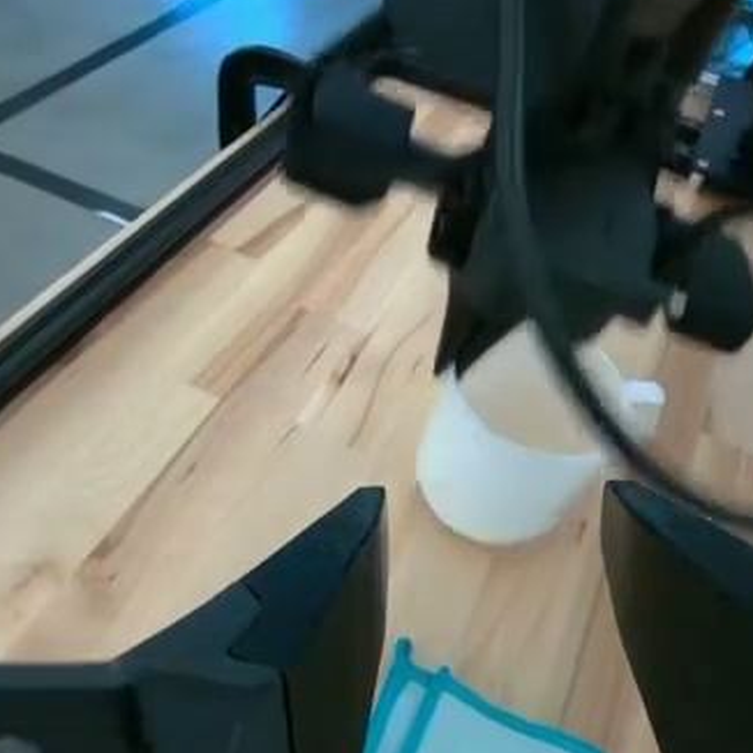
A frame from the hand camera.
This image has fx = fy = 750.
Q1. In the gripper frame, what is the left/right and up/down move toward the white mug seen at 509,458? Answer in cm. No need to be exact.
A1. Right 3 cm / down 9 cm.

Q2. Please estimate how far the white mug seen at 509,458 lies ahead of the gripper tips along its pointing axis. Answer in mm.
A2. 211 mm.

